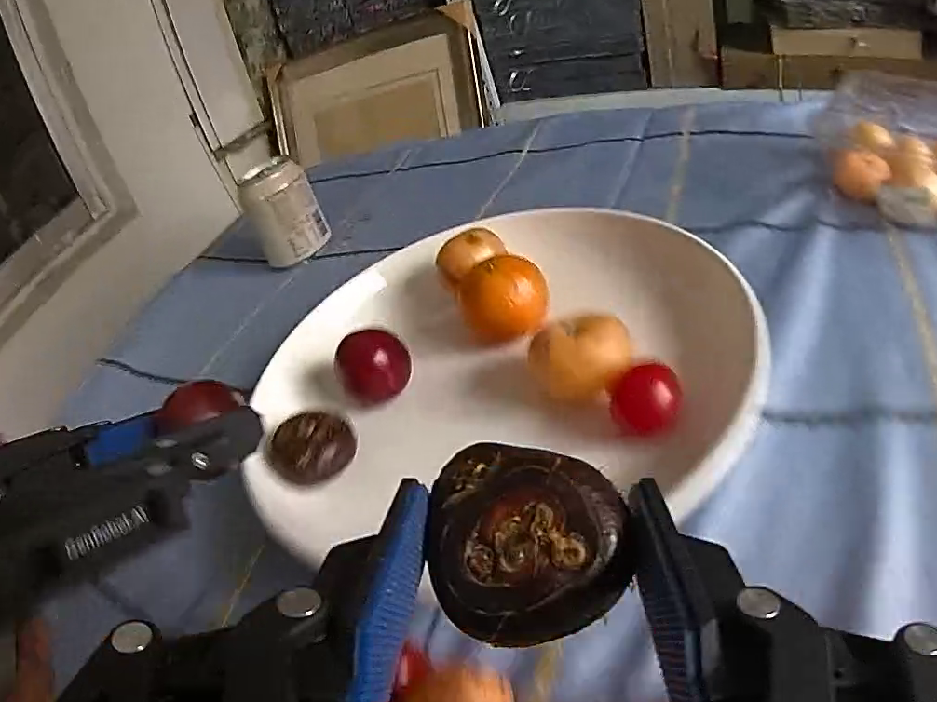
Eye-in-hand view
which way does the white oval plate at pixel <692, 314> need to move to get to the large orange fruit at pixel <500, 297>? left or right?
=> Left.
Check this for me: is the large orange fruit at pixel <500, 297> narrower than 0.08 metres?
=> Yes.
